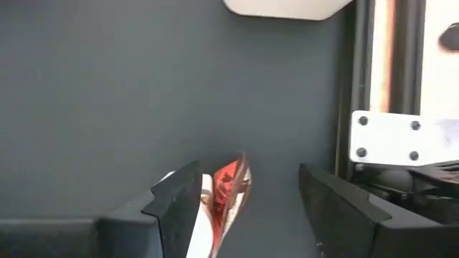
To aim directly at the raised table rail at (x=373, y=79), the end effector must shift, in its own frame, up.
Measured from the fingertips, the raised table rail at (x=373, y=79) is 19.9 cm away.
